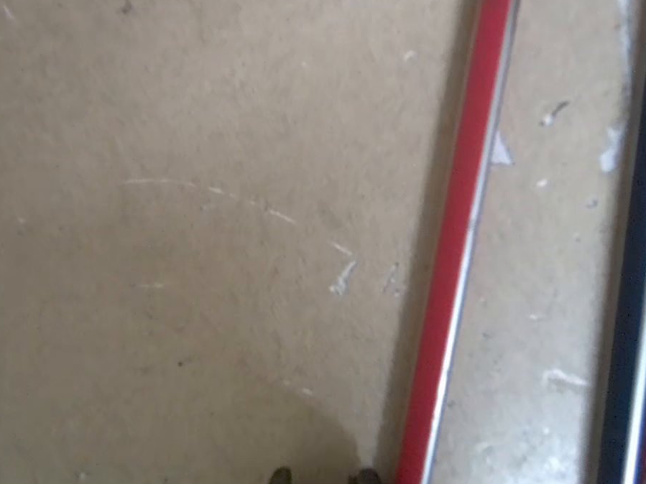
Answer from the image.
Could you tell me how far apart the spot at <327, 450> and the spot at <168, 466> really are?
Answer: 3.3 centimeters
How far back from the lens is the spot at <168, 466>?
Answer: 10.2 centimeters
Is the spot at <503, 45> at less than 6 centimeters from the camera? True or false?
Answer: False
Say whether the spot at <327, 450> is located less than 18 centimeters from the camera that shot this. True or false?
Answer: True
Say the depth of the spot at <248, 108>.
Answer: 9.3 centimeters
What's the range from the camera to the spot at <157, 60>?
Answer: 9.3 centimeters
